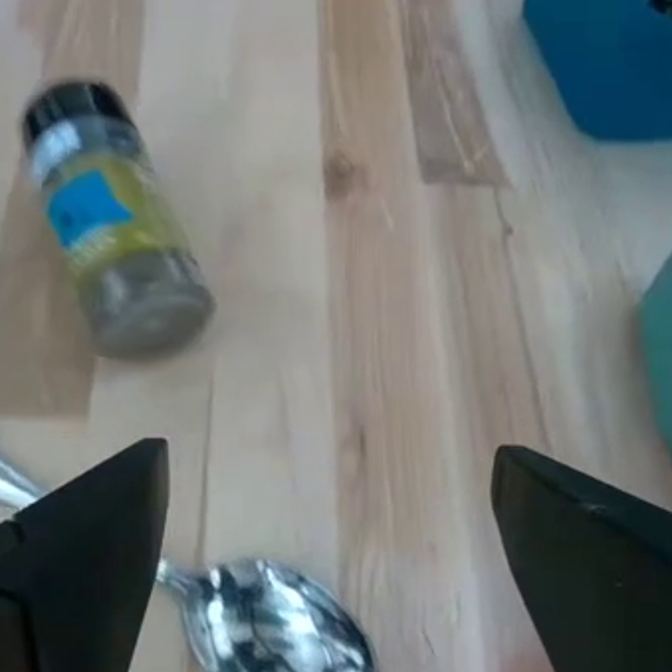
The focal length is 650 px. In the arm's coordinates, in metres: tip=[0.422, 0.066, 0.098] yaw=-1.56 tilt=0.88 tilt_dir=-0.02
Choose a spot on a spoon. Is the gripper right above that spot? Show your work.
Spoon: pixel (280, 645)
Spot straight below the gripper: (297, 578)
Offset right in the image ≈ -0.005 m
Offset up in the image ≈ -0.019 m
Image right, in the arm's axes = (cos(yaw), sin(yaw)) = (cos(-1.56), sin(-1.56)) = (0.011, -1.000)
Image up, in the arm's axes = (-sin(yaw), cos(yaw)) = (1.000, 0.011)
Move = offset right × image right + offset up × image up = -0.005 × (0.011, -1.000) + (-0.019) × (1.000, 0.011) = (-0.019, 0.005) m
New position = tip + move = (0.422, 0.066) + (-0.019, 0.005) = (0.403, 0.071) m
Distance to move = √((-0.019)² + 0.005²) = 0.01965 m
Lined up (within 0.02 m)? 0.01965 < 0.02, so yes
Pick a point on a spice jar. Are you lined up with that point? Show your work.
Spice jar: pixel (147, 304)
Spot straight below the gripper: (297, 578)
Offset right in the image ≈ -0.049 m
Offset up in the image ≈ 0.079 m
Image right, in the arm's axes = (cos(yaw), sin(yaw)) = (cos(-1.56), sin(-1.56)) = (0.011, -1.000)
Image up, in the arm's axes = (-sin(yaw), cos(yaw)) = (1.000, 0.011)
Move = offset right × image right + offset up × image up = -0.049 × (0.011, -1.000) + 0.079 × (1.000, 0.011) = (0.078, 0.050) m
New position = tip + move = (0.422, 0.066) + (0.078, 0.050) = (0.500, 0.116) m
Distance to move = √(0.078² + 0.050²) = 0.093 m
Lined up (within 0.02 m)? 0.093 ≥ 0.02, so no
